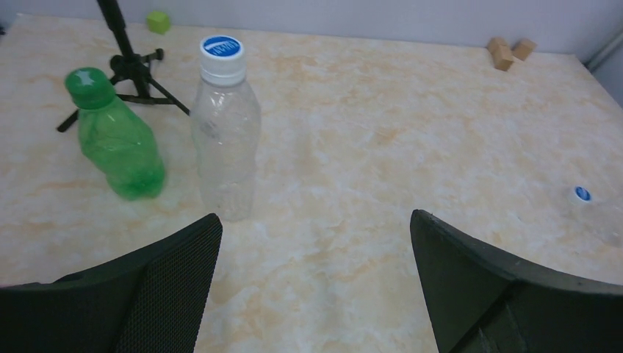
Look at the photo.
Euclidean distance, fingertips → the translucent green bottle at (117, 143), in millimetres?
~230 millimetres.
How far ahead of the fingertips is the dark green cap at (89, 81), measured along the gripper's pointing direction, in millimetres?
~134 millimetres.
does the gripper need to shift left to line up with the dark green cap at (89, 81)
Yes.
